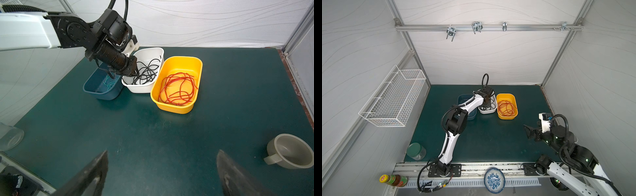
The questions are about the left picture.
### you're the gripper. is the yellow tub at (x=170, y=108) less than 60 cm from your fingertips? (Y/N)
Y

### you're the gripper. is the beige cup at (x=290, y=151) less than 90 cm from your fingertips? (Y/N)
Y

